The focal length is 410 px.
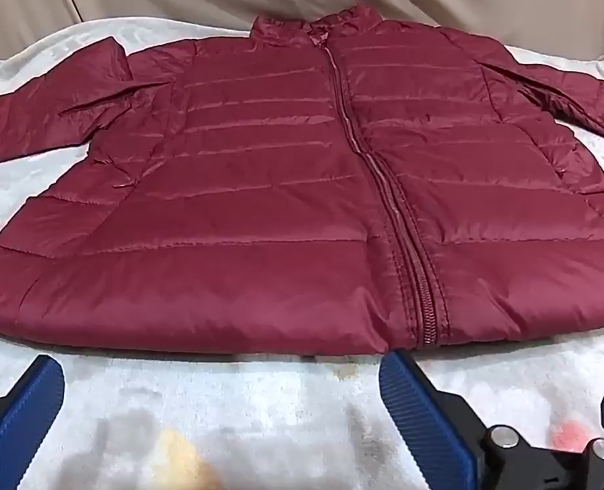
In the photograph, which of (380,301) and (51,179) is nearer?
(380,301)

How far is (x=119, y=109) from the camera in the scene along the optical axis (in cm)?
38.5

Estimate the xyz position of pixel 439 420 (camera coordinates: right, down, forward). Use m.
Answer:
(0.033, 0.040, 0.084)

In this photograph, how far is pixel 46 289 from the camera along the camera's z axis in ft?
0.534

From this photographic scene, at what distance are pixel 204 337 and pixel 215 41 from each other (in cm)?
48.9

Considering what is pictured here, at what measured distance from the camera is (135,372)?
0.512ft

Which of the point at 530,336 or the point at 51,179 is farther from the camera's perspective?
the point at 51,179

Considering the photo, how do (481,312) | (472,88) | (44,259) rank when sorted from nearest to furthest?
1. (481,312)
2. (44,259)
3. (472,88)

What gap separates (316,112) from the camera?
1.173 ft

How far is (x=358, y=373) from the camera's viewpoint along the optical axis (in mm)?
161

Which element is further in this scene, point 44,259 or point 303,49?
point 303,49

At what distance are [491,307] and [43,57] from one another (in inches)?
26.10

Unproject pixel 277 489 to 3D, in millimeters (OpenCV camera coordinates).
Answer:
(-4, 83, 120)

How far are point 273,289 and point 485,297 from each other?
9.2 cm

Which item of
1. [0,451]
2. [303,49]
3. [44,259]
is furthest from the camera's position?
[303,49]

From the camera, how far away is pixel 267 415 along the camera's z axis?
0.145 m

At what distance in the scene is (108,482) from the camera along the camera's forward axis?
4.50 inches

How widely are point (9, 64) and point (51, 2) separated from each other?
135 millimetres

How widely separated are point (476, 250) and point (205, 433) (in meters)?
0.147

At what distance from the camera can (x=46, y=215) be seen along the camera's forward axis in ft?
0.718

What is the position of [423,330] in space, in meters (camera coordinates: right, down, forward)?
(0.050, 0.034, 0.156)

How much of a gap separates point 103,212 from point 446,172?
8.76 inches

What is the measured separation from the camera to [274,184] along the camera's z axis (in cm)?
23.8
